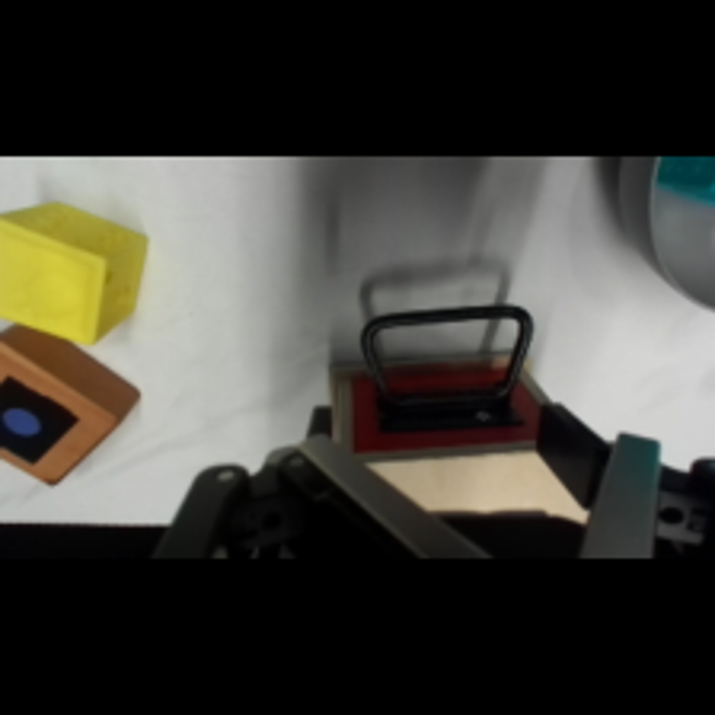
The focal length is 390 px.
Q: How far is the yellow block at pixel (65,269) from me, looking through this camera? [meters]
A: That's 0.207 m.
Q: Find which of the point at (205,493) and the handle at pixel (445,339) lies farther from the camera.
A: Probably the handle at pixel (445,339).
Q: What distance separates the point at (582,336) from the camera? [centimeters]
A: Depth: 29.7 cm.
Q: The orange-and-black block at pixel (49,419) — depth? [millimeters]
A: That's 265 mm.
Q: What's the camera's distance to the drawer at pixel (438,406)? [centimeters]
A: Its depth is about 25.2 cm.
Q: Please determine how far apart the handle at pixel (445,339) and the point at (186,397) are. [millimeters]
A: About 207 mm.
